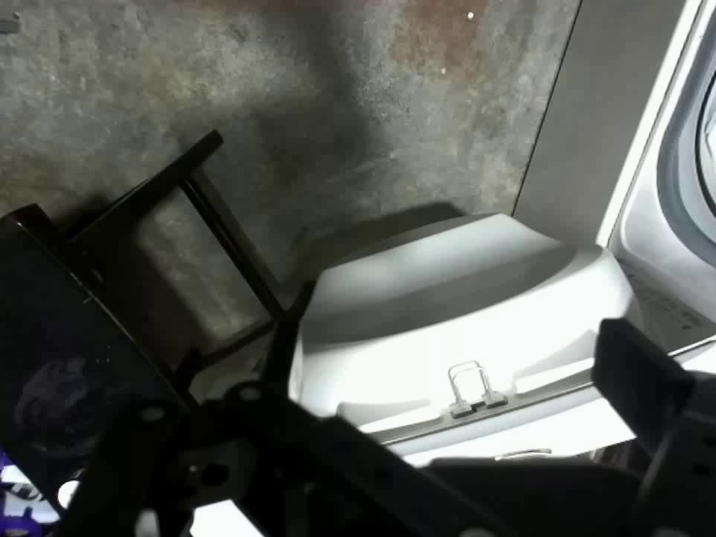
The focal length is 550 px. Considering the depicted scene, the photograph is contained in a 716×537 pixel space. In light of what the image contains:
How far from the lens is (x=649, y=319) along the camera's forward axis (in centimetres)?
55.6

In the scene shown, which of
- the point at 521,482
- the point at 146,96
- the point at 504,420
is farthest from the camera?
the point at 146,96

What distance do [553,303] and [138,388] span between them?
0.477 m

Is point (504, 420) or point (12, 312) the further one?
point (12, 312)

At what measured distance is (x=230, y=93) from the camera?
1.194 metres

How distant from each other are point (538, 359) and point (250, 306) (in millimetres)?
967

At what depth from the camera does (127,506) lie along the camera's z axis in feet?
0.273

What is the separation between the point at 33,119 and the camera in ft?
3.896

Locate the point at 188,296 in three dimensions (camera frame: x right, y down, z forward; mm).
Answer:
(-416, 69, 1332)

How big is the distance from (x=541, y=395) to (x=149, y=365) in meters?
0.436

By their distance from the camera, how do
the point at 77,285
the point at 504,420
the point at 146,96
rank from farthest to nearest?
the point at 146,96
the point at 77,285
the point at 504,420

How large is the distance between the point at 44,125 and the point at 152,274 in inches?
15.64

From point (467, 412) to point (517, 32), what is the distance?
980mm

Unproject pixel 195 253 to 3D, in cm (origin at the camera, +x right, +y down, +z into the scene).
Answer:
(-38.7, -3.5, 129.7)

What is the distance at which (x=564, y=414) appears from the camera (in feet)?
1.458

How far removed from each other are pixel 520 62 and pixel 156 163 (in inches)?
33.19

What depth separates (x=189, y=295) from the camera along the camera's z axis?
1333 mm

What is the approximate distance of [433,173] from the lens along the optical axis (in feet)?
4.225

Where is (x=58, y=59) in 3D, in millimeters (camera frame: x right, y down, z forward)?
(-631, -441, 1147)

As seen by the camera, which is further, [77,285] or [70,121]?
[70,121]

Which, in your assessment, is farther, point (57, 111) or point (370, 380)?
point (57, 111)

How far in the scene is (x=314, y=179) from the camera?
127.4cm

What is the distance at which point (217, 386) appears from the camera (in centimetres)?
139.5
